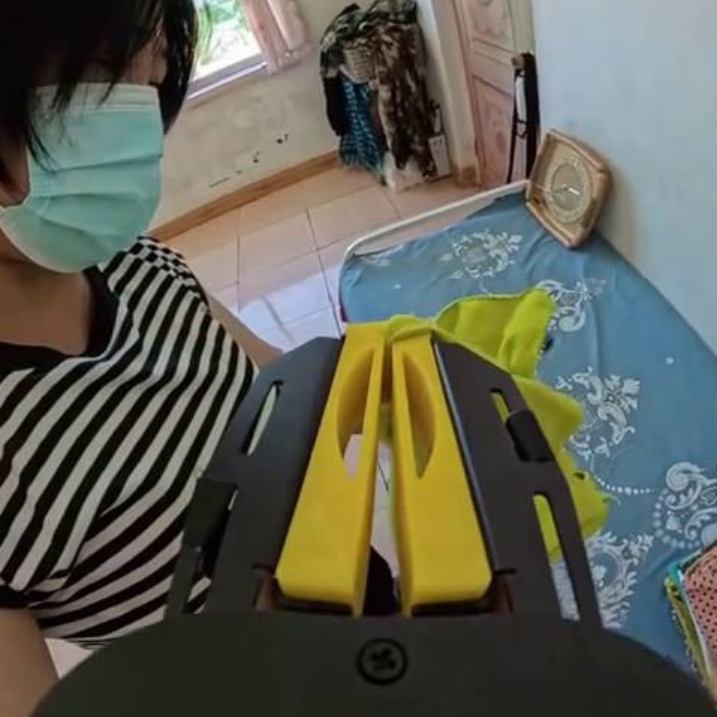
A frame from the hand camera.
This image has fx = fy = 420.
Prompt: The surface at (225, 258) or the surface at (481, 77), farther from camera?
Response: The surface at (225, 258).

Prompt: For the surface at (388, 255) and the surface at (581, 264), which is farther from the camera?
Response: The surface at (388, 255).

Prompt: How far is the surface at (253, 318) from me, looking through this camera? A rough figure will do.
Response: Roughly 2.3 m.

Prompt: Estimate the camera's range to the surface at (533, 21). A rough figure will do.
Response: 1.0 m or so.

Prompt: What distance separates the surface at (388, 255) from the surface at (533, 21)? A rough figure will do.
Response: Straight line: 1.0 m.

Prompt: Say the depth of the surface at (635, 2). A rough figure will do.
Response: About 0.6 m.

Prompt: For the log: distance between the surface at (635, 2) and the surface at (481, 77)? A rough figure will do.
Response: The distance is about 1.2 m.

